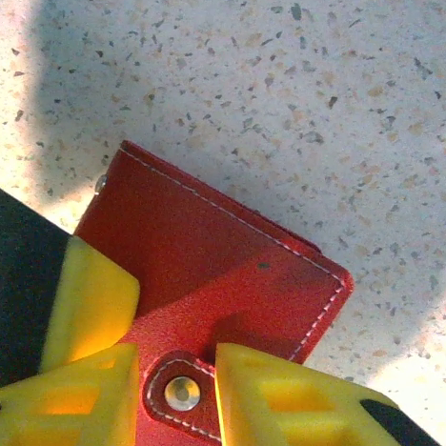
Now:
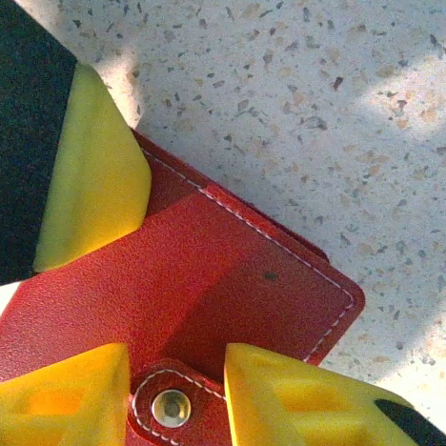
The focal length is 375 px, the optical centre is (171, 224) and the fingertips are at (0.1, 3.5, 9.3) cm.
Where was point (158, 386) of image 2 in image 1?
[169, 374]
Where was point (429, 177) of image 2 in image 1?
[418, 185]
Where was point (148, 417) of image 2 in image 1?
[161, 403]
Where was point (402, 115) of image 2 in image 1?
[392, 130]
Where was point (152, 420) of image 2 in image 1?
[165, 405]
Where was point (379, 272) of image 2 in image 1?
[375, 271]
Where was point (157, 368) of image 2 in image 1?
[167, 358]
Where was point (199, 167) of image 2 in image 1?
[209, 179]
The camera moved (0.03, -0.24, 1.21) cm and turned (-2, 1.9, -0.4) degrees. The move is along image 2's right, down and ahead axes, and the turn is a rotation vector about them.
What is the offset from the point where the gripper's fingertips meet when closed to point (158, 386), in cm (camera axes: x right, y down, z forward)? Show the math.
Match in image 1: (169, 374)
Lens distortion: small
Without the rotation = (169, 374) rotated by (2, -1.9, 0.4) degrees = (156, 359)
Disparity in y = 359 − 386 = -27 px
Pixels from centre = 359 − 224 = 135 px
Depth = (focal length × move down − pixels from centre × move ahead) ÷ disparity = (375 × (-0.24) − 135 × 1.21) ÷ (-27) = (-90 − 163.35) ÷ (-27) = -253.35 ÷ (-27) = 9.4 cm
Right of the camera = (x − centre x) × depth ÷ focal length = (158 − 171) × 9.4 ÷ 375 = -0.3 cm
Down from the camera = (y − centre y) × depth ÷ focal length = (386 − 224) × 9.4 ÷ 375 = 4.1 cm
Offset = (right, down, depth) − fingertips = (-0.3, 4.1, 9.4) − (0.1, 3.5, 9.3) = (-0.4, 0.6, 0.1) cm
Is that point where the fingertips would close? yes
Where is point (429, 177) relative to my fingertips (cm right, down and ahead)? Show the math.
Match in image 1: (418, 185)
Lens distortion: small
Without the rotation = (418, 185) rotated by (2, -1.9, 0.4) degrees = (402, 174)
Disparity in x = 402 − 429 = -27 px
Pixels from centre = 402 − 171 = 231 px
Depth = (focal length × move right − pixels from centre × move ahead) ÷ disparity = (375 × 0.03 − 231 × 1.21) ÷ (-27) = (11.25 − 279.51) ÷ (-27) = -268.26 ÷ (-27) = 9.9 cm
Right of the camera ≈ 7.0 cm
Down from the camera ≈ -1.2 cm
Offset = (right, down, depth) − fingertips = (7.0, -1.2, 9.9) − (0.1, 3.5, 9.3) = (6.9, -4.7, 0.6) cm
Is that point where the fingertips would close? no
